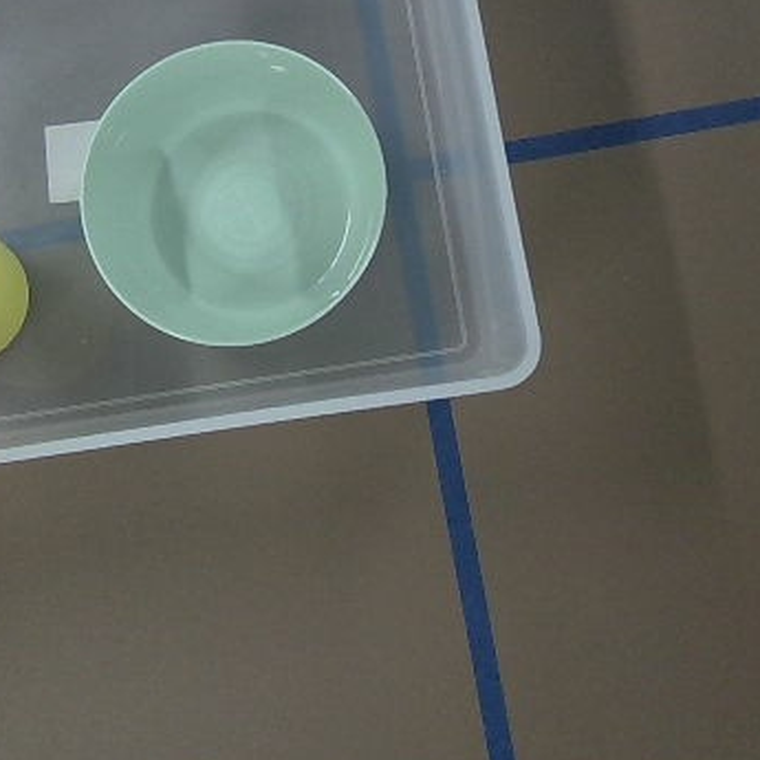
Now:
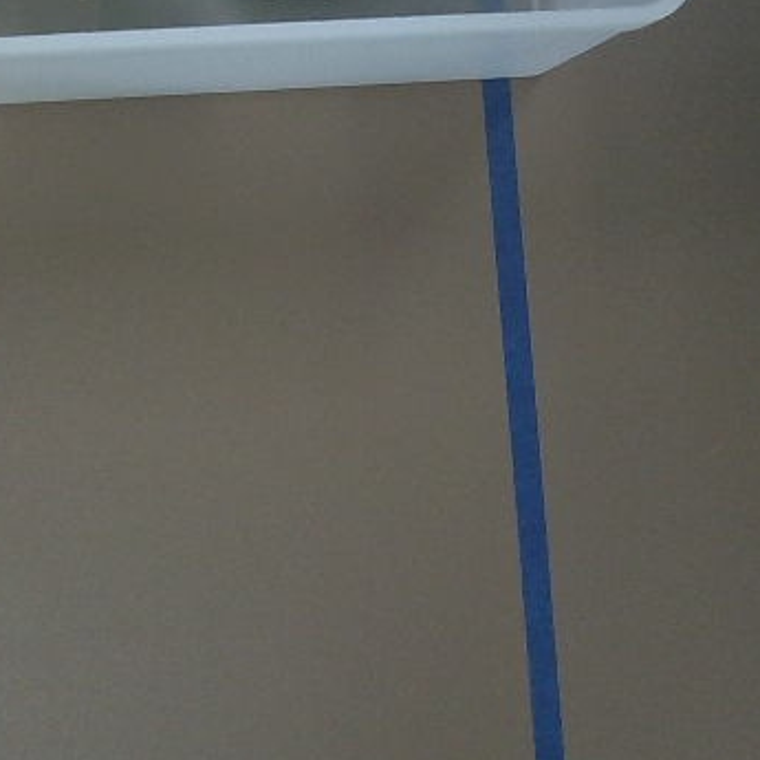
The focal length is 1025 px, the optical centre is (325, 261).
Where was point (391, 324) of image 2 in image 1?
[364, 596]
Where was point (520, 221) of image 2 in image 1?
[466, 495]
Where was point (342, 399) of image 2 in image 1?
[329, 665]
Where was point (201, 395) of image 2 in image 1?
[210, 671]
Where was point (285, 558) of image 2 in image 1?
out of view
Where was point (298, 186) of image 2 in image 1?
[275, 482]
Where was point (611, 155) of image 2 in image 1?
[539, 430]
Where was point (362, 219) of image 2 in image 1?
[331, 506]
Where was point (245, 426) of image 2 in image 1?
[249, 695]
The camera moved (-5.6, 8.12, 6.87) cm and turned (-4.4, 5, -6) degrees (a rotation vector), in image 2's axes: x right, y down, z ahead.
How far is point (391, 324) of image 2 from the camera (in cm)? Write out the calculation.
Match in image 1: (364, 596)
Lens distortion: small
Corrected for the turn = (364, 596) rotated by (4.4, -5, 6) degrees = (244, 509)
Disparity in y = 509 - 324 = 185 px
Pixels from centre = 509 - 261 = 248 px
Depth = (focal length × move down - pixels from centre × move ahead) / disparity = (1025 × 8.12 - 248 × 6.87) / 185 = (8323 - 1703.76) / 185 = 6619.24 / 185 = 35.8 cm
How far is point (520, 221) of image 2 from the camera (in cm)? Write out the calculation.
Match in image 1: (466, 495)
Lens distortion: small
Corrected for the turn = (466, 495) rotated by (4.4, -5, 6) degrees = (354, 421)
Disparity in y = 421 - 221 = 200 px
Pixels from centre = 421 - 261 = 160 px
Depth = (focal length × move down - pixels from centre × move ahead) / disparity = (1025 × 8.12 - 160 × 6.87) / 200 = (8323 - 1099.2) / 200 = 7223.8 / 200 = 36.1 cm
